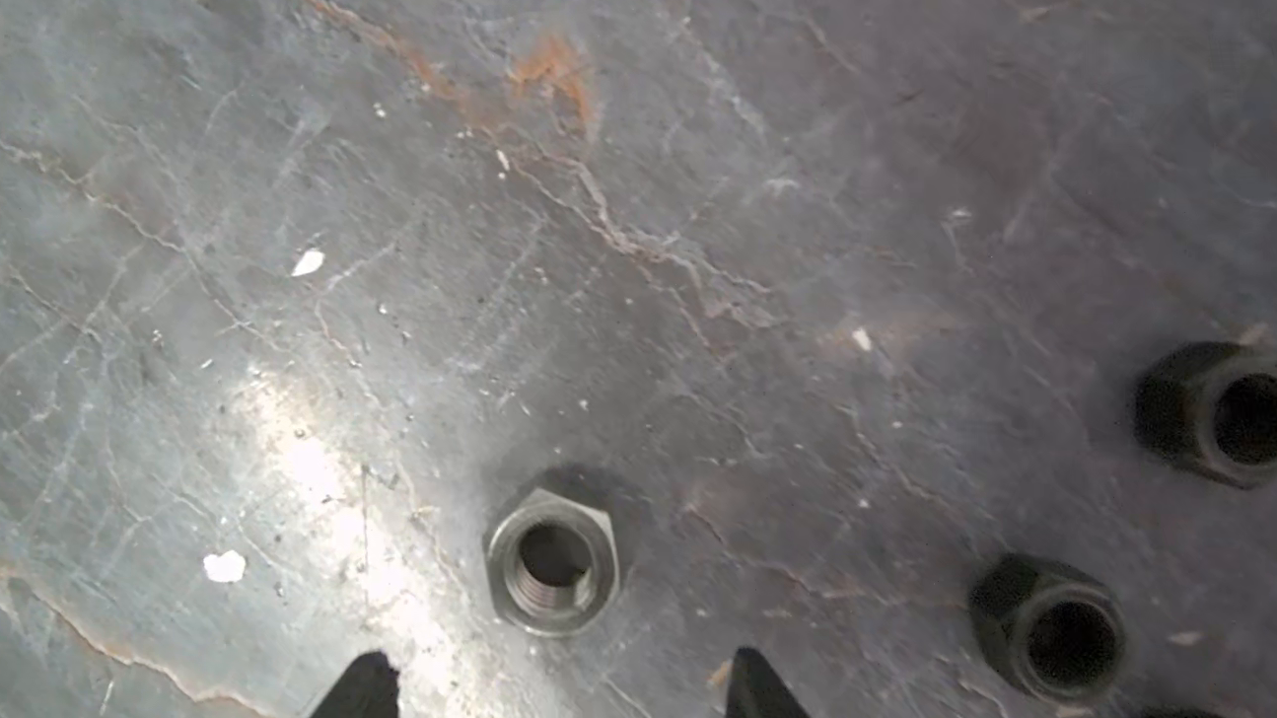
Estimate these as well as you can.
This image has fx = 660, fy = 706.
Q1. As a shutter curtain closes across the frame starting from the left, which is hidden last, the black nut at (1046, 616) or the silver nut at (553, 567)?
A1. The black nut.

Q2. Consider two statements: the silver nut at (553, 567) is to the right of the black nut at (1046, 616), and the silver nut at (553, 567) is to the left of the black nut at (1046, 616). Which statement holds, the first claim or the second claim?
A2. The second claim.

